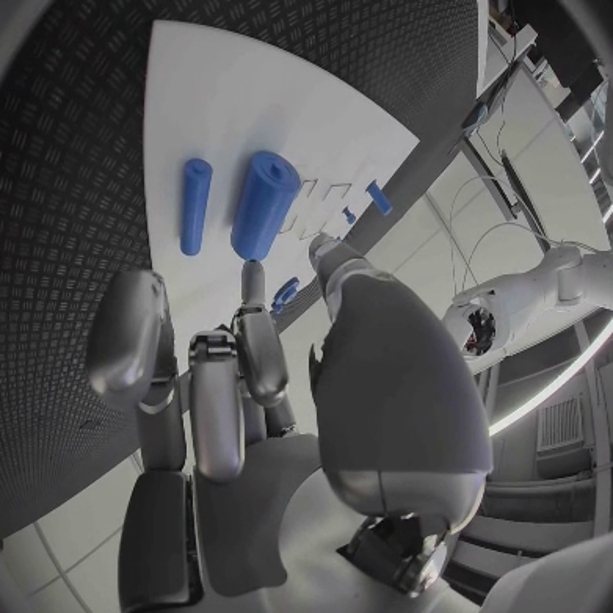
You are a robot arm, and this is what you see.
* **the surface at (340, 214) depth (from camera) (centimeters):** 30.5
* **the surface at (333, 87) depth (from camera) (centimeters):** 11.3
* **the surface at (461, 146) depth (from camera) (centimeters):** 65.8
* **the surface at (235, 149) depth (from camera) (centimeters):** 10.4
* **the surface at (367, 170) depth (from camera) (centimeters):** 25.1
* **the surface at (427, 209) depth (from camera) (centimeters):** 147.1
